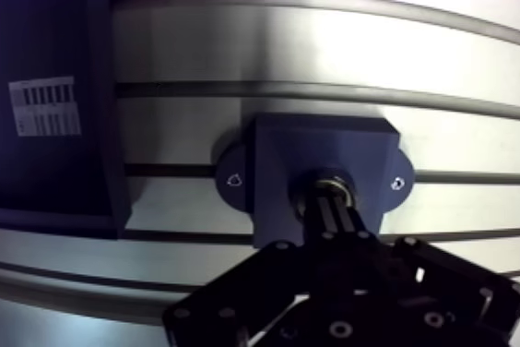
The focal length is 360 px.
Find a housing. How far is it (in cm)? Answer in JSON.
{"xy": [283, 148], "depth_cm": 17.5}
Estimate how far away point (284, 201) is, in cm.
18.8
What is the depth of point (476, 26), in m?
0.170
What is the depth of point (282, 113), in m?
0.187
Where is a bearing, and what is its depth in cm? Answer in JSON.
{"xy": [325, 177], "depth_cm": 17.8}
